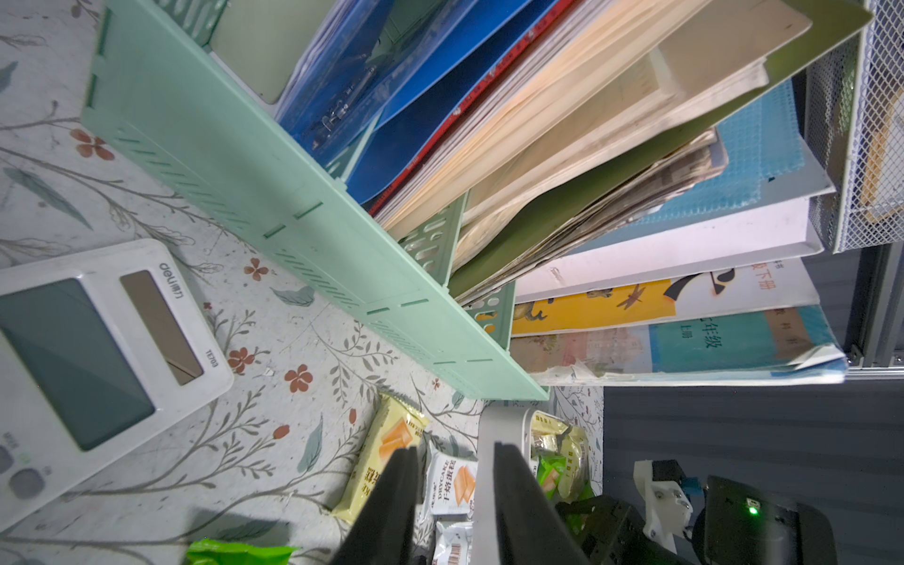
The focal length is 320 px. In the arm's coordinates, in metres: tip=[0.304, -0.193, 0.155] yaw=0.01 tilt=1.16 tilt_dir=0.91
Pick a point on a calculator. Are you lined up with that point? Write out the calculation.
Calculator: pixel (98, 352)
Going straight down, the gripper lands at: (241, 433)
Offset right in the picture ≈ -0.064 m
Offset up in the picture ≈ 0.034 m
Picture right, in the arm's axes = (cos(yaw), sin(yaw)) = (cos(0.01), sin(0.01)) = (1.000, 0.010)
Picture up, in the arm's axes = (-sin(yaw), cos(yaw)) = (-0.010, 1.000)
Move = offset right · picture right + offset up · picture up = -0.064 · (1.000, 0.010) + 0.034 · (-0.010, 1.000) = (-0.064, 0.033) m
Target = tip + move = (0.304, -0.193) + (-0.064, 0.033) = (0.240, -0.160) m
Length of the move = √((-0.064)² + 0.033²) = 0.072 m
Lined up (within 0.02 m)? 0.072 ≥ 0.02, so no
